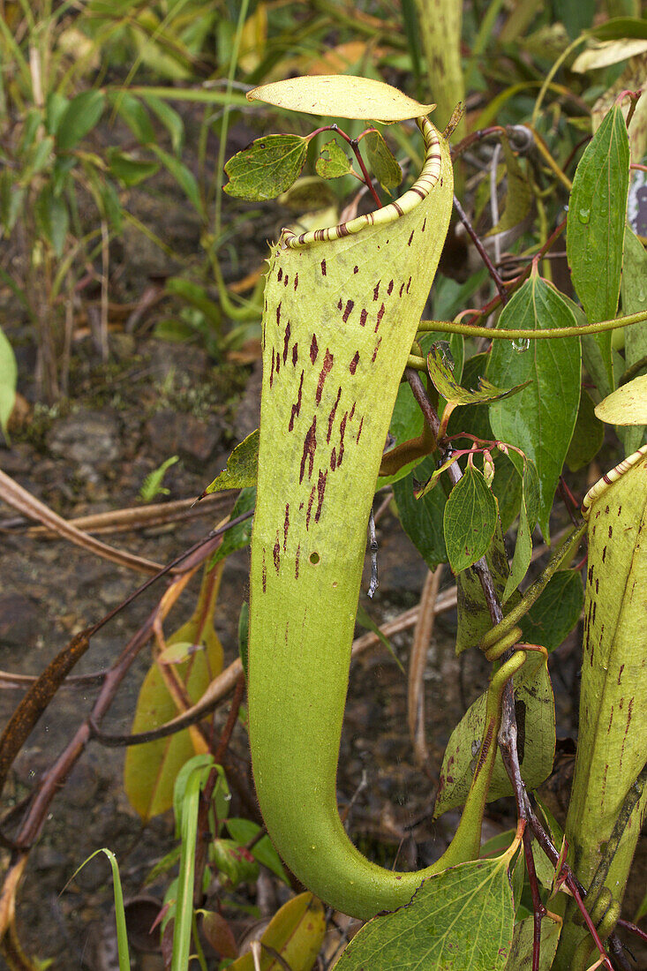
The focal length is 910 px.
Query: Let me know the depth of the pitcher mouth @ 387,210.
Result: 0.197 m
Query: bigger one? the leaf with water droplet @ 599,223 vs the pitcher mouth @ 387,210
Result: The leaf with water droplet
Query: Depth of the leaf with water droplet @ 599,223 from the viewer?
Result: 0.259 m
